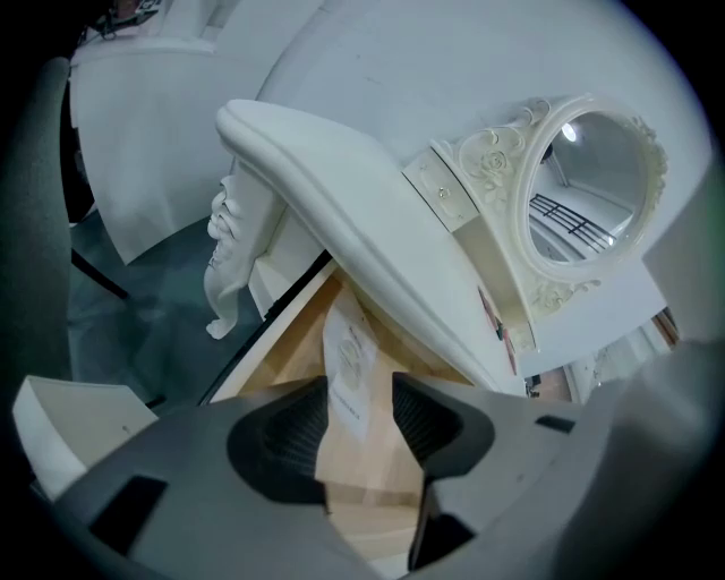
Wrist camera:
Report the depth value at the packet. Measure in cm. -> 20.7
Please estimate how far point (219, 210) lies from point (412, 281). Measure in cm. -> 22.1
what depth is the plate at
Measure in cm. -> not found
